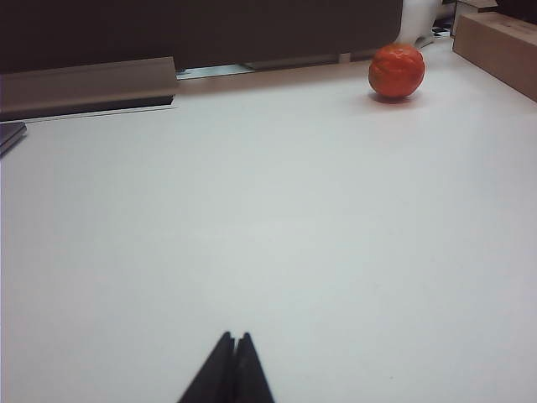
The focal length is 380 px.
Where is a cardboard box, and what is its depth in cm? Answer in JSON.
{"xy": [498, 43], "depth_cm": 60.1}
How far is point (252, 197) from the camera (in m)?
0.389
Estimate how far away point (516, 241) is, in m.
0.305
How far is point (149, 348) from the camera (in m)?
0.251
